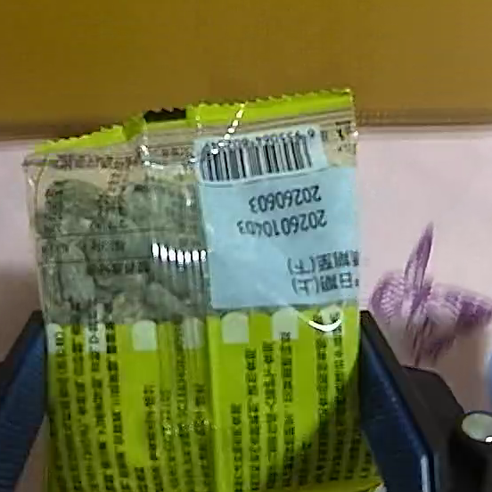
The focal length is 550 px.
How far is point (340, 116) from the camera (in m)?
0.12
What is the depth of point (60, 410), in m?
0.10
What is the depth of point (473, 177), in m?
0.30
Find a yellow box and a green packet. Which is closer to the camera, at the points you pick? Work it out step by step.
Yellow box: pixel (454, 36), depth ≈ 24.0 cm
Green packet: pixel (196, 241), depth ≈ 10.8 cm
Depths: 10.8 < 24.0
Answer: green packet
